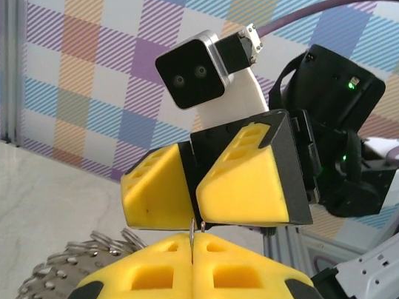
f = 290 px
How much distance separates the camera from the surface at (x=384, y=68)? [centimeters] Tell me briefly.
Relative to the camera, the surface at (x=384, y=68) sits at a depth of 59.2 cm.
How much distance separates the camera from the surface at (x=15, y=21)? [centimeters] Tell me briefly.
Relative to the camera, the surface at (x=15, y=21) sits at a depth of 63.7 cm.
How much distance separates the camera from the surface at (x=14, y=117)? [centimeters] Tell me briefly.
Relative to the camera, the surface at (x=14, y=117) sits at a depth of 74.5 cm.
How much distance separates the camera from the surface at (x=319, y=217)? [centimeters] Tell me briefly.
Relative to the camera, the surface at (x=319, y=217) sits at a depth of 74.7 cm.
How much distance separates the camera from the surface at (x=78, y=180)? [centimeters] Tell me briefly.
Relative to the camera, the surface at (x=78, y=180) sits at a depth of 68.2 cm.
